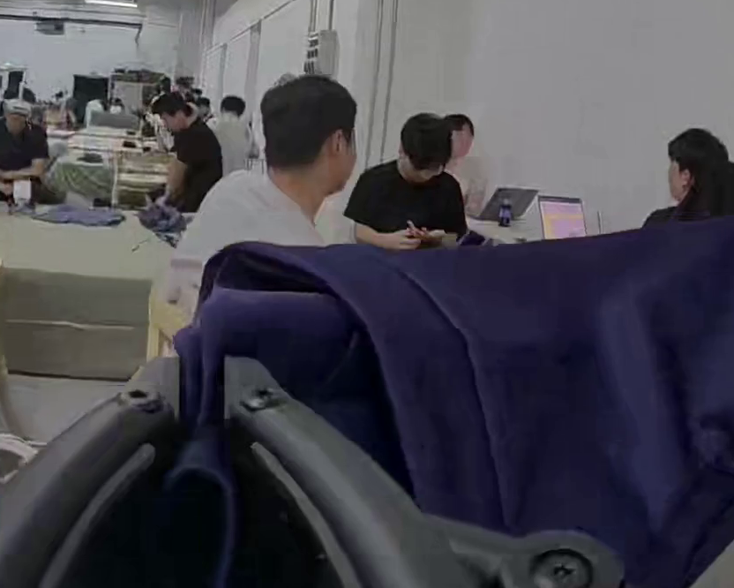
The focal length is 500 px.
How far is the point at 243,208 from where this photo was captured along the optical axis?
39.99 inches

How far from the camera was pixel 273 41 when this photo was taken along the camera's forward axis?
496.3 cm

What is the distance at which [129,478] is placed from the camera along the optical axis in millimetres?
75

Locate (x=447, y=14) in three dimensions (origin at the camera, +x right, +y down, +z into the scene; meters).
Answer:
(0.707, -1.971, 3.334)

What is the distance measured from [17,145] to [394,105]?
8.857 ft

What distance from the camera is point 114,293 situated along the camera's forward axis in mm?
1710

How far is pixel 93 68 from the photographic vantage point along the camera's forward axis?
17.322 ft

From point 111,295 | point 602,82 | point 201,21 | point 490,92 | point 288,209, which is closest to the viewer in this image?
point 288,209

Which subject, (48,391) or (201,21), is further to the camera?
(201,21)

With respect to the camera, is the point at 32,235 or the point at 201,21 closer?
the point at 32,235

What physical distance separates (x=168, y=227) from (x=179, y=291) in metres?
1.54

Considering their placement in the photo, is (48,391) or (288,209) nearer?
(288,209)

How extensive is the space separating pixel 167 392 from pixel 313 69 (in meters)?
4.10

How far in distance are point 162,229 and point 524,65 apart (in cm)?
228.2

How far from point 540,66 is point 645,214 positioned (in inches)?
42.48

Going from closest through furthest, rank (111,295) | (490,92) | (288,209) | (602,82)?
(288,209) < (111,295) < (602,82) < (490,92)

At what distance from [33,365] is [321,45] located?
317.8 cm

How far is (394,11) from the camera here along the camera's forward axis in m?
3.40

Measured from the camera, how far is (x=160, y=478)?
8.7 cm

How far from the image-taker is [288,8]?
4.59m

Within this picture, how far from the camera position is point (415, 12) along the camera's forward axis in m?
3.41

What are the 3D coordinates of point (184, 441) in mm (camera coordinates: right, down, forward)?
(-34, 30, 94)

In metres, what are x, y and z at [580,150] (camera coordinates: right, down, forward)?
(1.144, -0.659, 2.469)
